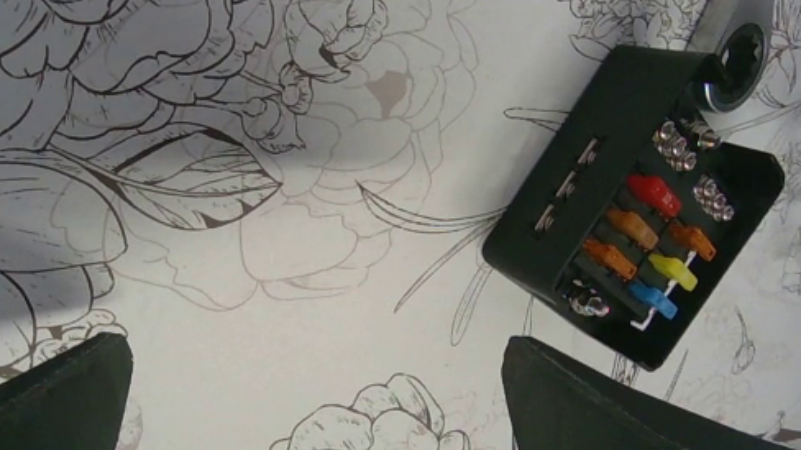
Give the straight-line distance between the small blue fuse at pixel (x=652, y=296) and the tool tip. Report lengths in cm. roughly 14.3 centimetres
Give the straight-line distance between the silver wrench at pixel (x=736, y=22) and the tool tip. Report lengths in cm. roughly 20.3 centimetres
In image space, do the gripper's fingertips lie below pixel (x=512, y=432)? no
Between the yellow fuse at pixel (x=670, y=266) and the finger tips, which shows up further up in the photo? the yellow fuse at pixel (x=670, y=266)
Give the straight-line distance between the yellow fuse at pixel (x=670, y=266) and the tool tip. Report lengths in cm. roughly 14.6 centimetres
